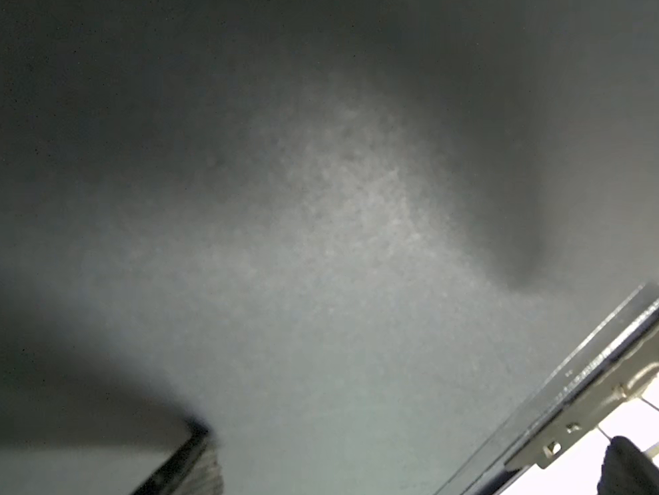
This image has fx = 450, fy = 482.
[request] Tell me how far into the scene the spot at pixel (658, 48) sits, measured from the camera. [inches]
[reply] 2.0
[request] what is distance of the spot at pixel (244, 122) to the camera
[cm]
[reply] 5.1
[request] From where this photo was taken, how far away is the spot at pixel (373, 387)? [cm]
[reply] 10.0
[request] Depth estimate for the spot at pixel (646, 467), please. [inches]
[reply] 2.9
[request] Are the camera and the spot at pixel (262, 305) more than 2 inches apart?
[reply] yes
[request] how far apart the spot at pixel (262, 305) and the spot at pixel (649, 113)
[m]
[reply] 0.065
